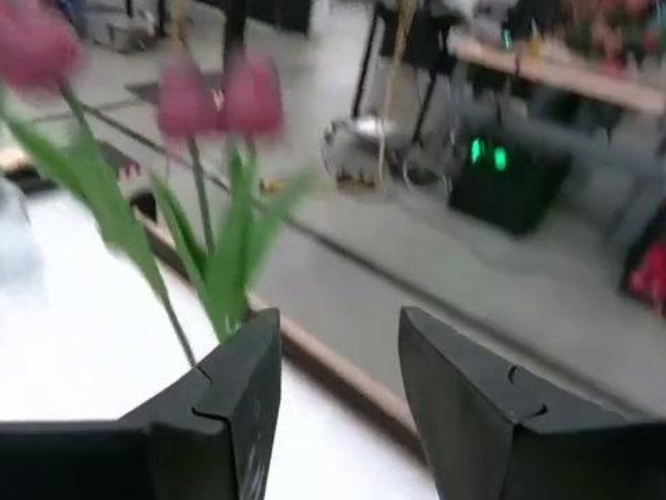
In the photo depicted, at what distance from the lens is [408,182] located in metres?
2.938

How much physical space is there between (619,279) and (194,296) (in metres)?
2.517

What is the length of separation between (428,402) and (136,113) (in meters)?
3.437

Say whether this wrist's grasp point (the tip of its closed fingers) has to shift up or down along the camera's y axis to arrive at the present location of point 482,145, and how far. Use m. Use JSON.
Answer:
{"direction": "up", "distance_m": 0.604}

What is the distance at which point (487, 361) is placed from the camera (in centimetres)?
7.7

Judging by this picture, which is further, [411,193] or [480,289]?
[411,193]

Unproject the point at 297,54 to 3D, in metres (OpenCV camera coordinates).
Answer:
(-0.410, -2.226, 5.080)

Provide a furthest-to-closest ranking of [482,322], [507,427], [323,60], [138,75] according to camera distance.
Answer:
[323,60], [138,75], [482,322], [507,427]

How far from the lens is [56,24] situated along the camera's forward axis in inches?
6.88

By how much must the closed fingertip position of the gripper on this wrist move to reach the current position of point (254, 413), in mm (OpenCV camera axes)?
(-14, 7, -40)

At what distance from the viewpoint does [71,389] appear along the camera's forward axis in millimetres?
417

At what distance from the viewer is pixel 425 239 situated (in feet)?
7.944

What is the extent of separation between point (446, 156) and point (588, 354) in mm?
1587

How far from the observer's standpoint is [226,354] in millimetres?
76

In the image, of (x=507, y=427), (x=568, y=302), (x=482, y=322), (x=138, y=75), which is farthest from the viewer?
(x=138, y=75)

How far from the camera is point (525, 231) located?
2608mm

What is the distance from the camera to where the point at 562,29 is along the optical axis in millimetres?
2546

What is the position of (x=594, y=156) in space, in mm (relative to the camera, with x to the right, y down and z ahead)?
(1367, -492, 2443)

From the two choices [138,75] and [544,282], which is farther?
[138,75]

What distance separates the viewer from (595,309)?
218.2 centimetres

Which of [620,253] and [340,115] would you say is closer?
[620,253]

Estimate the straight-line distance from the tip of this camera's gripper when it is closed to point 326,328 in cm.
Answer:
166.1

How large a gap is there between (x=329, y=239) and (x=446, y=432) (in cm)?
217.8

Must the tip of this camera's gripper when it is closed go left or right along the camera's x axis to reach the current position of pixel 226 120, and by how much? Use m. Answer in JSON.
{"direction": "left", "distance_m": 0.057}

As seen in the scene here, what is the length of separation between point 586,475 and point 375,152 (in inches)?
129.32

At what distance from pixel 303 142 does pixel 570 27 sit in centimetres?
171.4

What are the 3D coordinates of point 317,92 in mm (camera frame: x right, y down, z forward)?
(-155, -1478, 4195)
